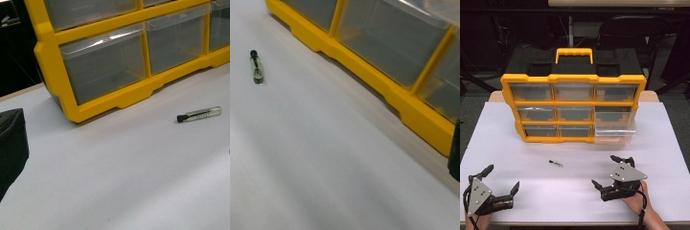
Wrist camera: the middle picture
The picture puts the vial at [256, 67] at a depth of twenty-three centimetres.
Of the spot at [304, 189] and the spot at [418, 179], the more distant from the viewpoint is the spot at [418, 179].
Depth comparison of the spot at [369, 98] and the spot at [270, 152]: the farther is the spot at [369, 98].
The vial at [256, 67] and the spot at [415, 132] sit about seventeen centimetres from each other.
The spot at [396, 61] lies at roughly twenty-four centimetres from the camera.
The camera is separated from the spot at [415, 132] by twenty-four centimetres.
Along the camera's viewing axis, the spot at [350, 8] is twenty-five centimetres out.
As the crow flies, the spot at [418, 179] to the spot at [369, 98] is ten centimetres.
